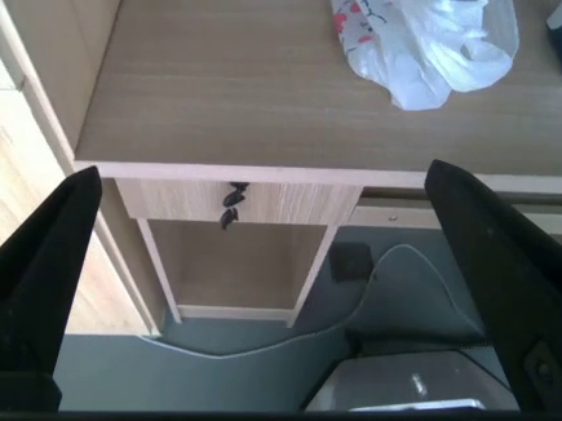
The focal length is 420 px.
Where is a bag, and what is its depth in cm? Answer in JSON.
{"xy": [430, 44], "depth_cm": 40.9}
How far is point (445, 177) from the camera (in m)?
0.117
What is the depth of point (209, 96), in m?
0.487
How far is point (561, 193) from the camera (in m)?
0.448
